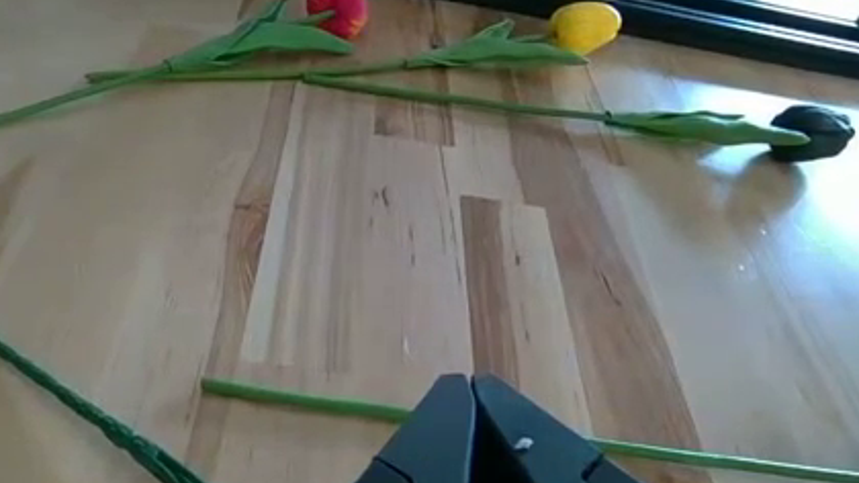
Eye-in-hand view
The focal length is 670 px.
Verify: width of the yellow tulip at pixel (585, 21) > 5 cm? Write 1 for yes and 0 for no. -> 0
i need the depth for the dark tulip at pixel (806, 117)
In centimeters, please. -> 40.1
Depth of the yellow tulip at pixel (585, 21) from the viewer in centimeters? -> 43.9
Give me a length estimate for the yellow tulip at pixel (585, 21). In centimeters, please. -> 4.7
